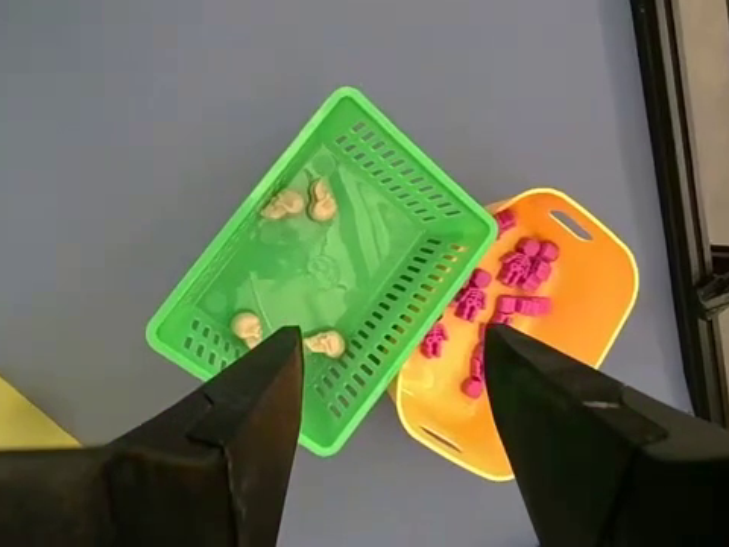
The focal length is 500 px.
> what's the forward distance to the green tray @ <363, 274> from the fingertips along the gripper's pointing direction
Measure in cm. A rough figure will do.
About 19cm.
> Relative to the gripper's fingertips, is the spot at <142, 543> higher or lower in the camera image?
In the camera image, the spot at <142, 543> appears lower than the gripper's fingertips.
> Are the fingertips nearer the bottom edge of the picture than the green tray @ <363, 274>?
Yes.
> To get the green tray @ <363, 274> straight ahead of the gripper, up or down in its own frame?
It's down.
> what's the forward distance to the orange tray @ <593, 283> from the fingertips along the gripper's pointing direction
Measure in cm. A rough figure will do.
About 19cm.
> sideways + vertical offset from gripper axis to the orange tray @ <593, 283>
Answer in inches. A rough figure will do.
Move 6in right and 2in down.
